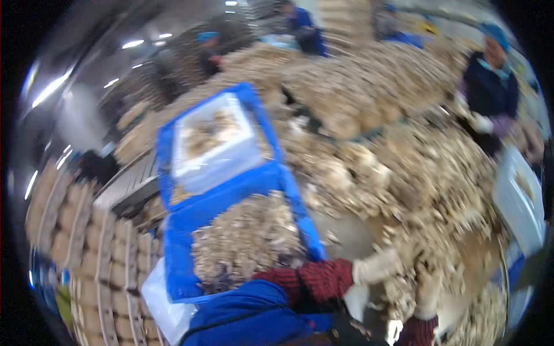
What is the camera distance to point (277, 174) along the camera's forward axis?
663mm

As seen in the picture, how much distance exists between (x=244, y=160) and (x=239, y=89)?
42.3 centimetres

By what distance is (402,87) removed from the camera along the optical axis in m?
0.552

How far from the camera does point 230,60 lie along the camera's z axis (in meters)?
1.317

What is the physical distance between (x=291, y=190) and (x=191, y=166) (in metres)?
0.365

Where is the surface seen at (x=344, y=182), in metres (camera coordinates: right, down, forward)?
(0.220, 0.003, 0.621)

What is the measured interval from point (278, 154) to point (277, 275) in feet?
1.592

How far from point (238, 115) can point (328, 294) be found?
0.656 metres

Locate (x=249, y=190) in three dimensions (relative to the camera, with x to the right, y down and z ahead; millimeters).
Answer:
(-151, 38, 760)

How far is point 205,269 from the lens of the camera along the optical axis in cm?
66.0

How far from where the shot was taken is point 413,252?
0.920ft

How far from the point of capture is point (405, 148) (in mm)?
629

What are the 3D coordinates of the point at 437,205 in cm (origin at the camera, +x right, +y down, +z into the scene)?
(60.7, 9.6, 50.5)

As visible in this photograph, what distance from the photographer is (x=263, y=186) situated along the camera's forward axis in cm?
76.7

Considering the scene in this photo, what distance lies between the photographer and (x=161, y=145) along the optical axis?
930 mm

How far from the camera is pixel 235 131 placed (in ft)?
1.971

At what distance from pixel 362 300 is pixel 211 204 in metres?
0.699
